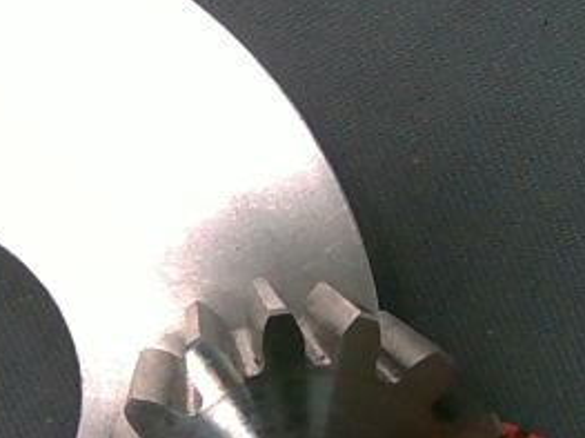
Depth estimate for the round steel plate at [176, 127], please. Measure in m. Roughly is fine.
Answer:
Maybe 0.11 m.
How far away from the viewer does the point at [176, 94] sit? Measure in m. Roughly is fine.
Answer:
0.11 m.
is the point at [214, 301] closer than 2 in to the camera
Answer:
nope
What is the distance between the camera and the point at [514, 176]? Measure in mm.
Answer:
125 mm, roughly.
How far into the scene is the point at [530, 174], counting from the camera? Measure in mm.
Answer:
It's about 125 mm away.
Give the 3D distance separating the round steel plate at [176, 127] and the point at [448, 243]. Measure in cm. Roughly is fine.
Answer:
approx 4 cm
